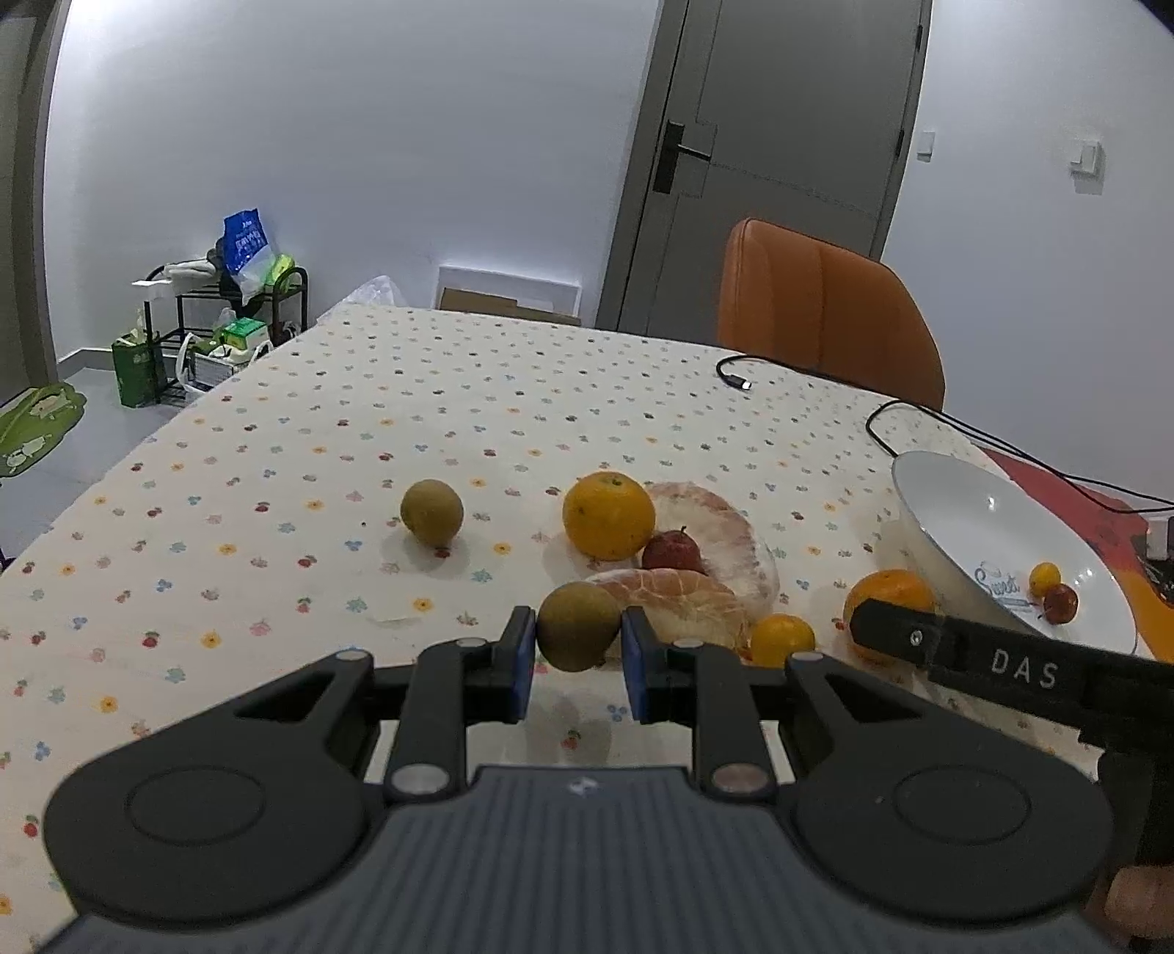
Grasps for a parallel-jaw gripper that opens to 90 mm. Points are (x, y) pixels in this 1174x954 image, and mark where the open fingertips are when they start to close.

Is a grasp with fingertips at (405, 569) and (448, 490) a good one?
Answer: Yes

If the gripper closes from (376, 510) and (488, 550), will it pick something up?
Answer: Yes

